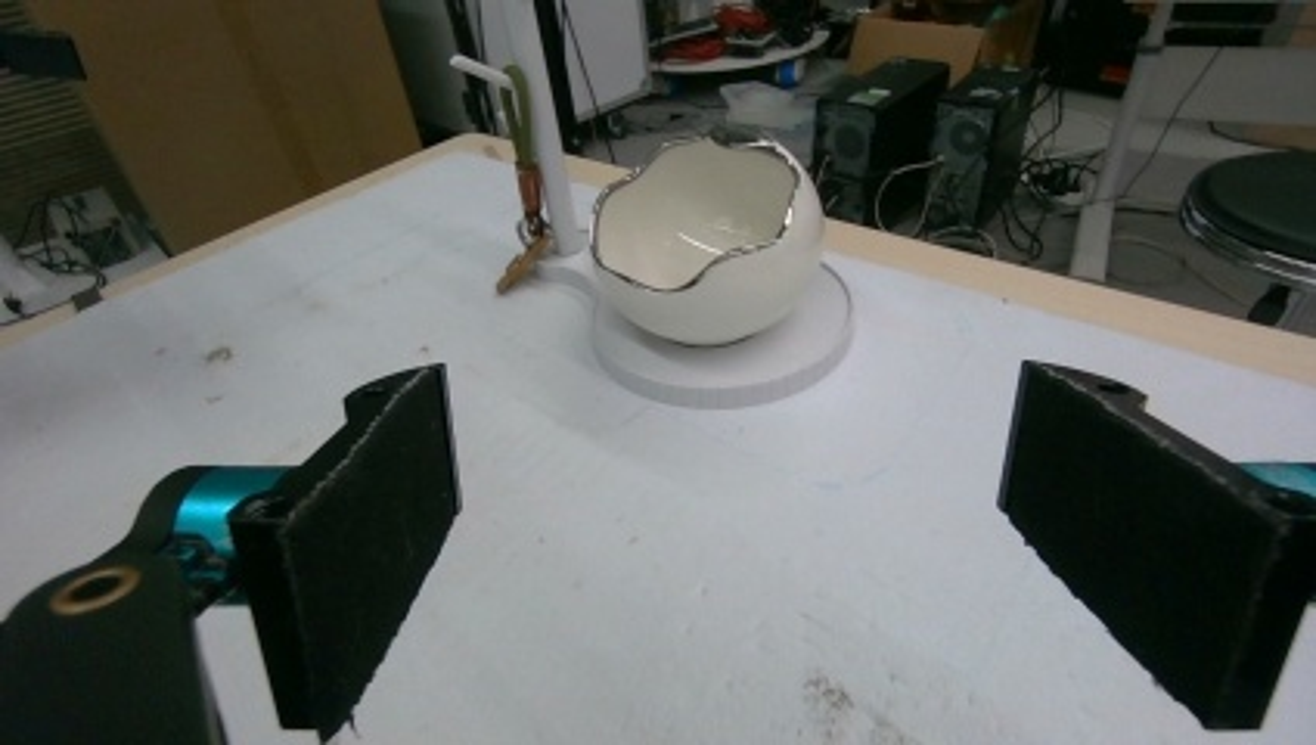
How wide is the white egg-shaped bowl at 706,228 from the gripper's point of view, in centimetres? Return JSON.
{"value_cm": 12.6}
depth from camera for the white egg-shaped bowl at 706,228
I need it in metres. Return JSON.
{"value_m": 0.423}
